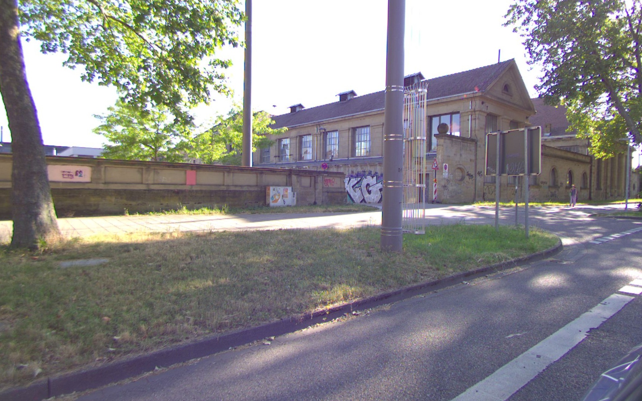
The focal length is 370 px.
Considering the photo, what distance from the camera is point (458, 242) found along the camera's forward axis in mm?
8422

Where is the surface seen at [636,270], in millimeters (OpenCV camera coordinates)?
(5777, 1232, 6940)

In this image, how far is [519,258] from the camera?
298 inches

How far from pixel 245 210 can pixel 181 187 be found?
2487 mm

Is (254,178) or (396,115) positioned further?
(254,178)

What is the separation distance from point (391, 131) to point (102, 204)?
9591 millimetres

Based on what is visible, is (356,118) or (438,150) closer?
(438,150)

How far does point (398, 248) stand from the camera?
7524mm

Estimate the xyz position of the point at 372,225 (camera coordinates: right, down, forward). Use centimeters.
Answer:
(147, 69, 1061)

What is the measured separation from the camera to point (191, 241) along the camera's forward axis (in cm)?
757

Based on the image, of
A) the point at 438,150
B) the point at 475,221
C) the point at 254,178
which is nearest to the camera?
the point at 475,221

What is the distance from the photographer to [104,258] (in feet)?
20.1

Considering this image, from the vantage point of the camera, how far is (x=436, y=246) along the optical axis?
7.68 meters

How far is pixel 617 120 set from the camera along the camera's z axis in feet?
122

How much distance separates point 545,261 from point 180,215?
993 cm

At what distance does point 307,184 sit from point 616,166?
182 feet

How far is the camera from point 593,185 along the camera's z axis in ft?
151

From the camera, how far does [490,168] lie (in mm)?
10919

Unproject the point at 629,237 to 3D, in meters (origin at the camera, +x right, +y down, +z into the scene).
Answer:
(9.20, 1.05, 11.30)

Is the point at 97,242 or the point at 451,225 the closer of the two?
the point at 97,242

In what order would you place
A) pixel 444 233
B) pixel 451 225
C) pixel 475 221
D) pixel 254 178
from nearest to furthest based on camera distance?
pixel 444 233 < pixel 451 225 < pixel 475 221 < pixel 254 178

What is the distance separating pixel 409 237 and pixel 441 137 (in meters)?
17.8

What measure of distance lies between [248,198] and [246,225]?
5190mm
